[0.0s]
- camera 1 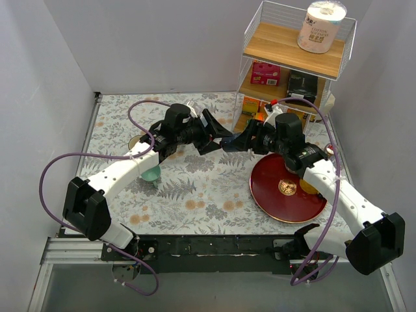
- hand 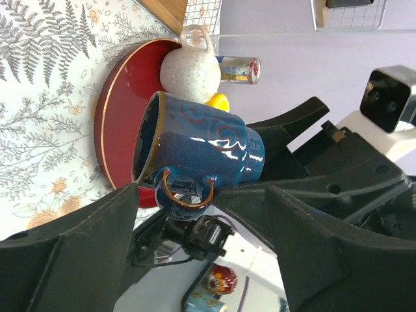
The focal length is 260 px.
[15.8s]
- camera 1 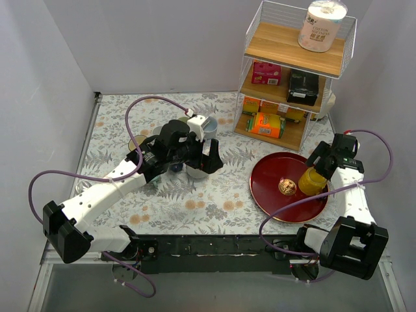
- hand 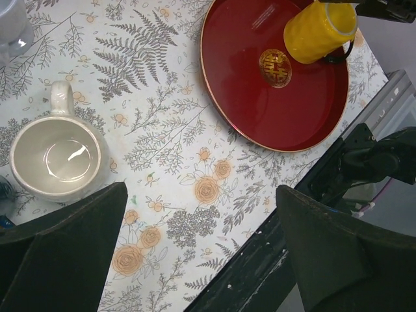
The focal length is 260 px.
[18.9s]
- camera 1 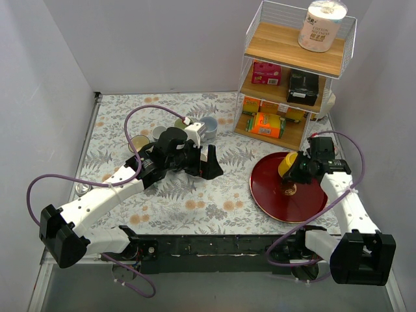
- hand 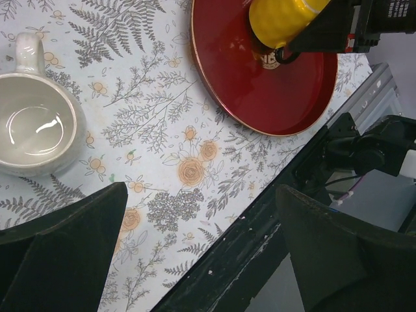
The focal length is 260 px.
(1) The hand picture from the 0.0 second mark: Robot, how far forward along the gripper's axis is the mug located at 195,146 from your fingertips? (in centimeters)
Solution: 1.8 centimetres
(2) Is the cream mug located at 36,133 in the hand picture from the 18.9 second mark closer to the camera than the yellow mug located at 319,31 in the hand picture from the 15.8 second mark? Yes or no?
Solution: yes
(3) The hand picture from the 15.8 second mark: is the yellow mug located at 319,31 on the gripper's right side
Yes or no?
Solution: yes
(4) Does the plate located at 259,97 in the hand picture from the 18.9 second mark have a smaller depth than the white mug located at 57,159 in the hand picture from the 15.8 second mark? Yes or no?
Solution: no
